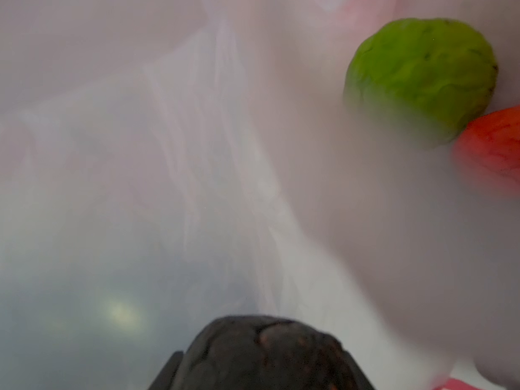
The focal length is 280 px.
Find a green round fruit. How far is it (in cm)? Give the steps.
Position in the image: (424, 68)
Opposite edges: (365, 40), (487, 105)
Apparent size = √((487 - 365)² + (105 - 40)²) = 138 px
Physical size ≈ 6.5 cm
Depth = focal length × physical size / apparent size = 280 × 6.5 / 138 = 13.2 cm
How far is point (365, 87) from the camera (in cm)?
14.7
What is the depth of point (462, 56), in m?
0.124
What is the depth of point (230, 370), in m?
0.067
